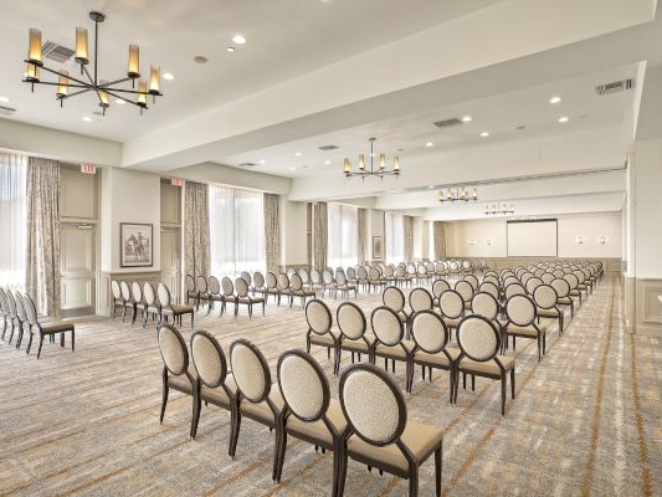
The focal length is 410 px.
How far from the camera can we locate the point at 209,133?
677cm

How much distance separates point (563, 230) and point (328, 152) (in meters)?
17.7

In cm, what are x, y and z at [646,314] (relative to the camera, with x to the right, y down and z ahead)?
(502, 106, 662)

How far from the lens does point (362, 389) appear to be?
209cm

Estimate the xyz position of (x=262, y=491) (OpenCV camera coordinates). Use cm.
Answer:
(-42, 147, 245)

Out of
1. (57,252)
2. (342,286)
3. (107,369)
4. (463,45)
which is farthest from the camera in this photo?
(342,286)

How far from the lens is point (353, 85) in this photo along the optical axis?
4920 mm

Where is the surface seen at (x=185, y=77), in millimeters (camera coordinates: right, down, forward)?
(-1968, -2309, 5428)

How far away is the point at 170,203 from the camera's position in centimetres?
1053

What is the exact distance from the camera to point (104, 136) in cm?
816

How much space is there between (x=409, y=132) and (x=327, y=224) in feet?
24.5

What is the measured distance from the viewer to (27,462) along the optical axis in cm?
276

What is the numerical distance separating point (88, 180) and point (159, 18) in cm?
620

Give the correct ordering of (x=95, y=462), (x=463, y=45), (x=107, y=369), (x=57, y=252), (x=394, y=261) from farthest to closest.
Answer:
(x=394, y=261)
(x=57, y=252)
(x=107, y=369)
(x=463, y=45)
(x=95, y=462)

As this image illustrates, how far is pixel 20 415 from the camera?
140 inches

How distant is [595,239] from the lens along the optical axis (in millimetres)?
21400

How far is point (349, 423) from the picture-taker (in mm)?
2201

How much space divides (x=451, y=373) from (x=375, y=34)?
11.8ft

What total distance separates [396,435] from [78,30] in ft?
13.2

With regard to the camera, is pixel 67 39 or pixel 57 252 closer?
pixel 67 39

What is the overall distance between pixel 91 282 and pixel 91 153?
2.87 metres

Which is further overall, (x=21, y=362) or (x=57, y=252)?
(x=57, y=252)

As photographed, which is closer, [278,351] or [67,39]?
[67,39]
